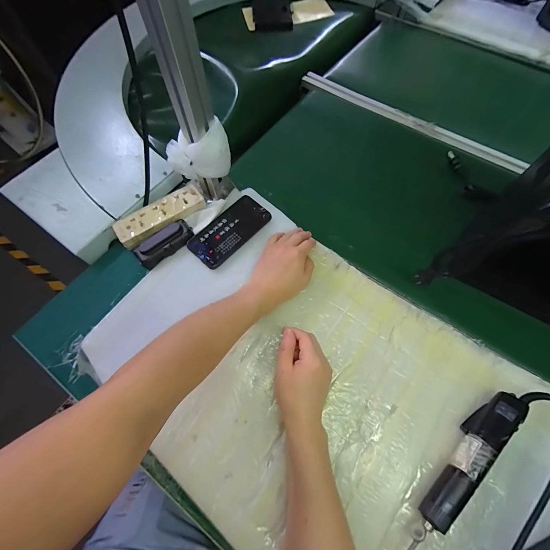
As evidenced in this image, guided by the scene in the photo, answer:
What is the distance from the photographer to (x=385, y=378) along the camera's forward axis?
1.383 ft

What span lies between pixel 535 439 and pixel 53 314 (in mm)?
766

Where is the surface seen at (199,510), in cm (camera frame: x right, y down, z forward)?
(-9.7, 30.4, 35.8)

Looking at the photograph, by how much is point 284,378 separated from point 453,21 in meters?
1.191

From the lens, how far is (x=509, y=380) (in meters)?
0.415

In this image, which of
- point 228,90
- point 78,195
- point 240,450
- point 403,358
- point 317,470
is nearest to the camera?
point 317,470

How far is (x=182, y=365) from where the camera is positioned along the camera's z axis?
0.883 feet

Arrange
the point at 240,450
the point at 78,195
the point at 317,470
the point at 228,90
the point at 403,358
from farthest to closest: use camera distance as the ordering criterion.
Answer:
the point at 228,90 > the point at 78,195 > the point at 403,358 > the point at 240,450 > the point at 317,470

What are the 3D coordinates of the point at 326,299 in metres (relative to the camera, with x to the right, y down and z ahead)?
(0.088, 0.041, 0.472)

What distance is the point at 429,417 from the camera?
1.305ft

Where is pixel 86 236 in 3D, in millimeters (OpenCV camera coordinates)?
(-337, -69, 496)

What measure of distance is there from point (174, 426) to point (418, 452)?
0.339 m

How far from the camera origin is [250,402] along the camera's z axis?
0.407 metres

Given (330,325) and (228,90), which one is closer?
(330,325)

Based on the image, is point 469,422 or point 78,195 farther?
point 78,195

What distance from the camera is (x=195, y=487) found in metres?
0.365

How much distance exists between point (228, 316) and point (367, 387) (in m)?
0.240

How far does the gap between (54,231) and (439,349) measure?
69.0cm

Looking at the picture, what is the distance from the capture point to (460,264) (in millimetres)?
424

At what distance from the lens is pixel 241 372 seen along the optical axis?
1.388 feet

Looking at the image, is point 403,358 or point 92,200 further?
point 92,200

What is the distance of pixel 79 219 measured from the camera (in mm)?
509

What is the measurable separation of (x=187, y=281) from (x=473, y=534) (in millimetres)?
522
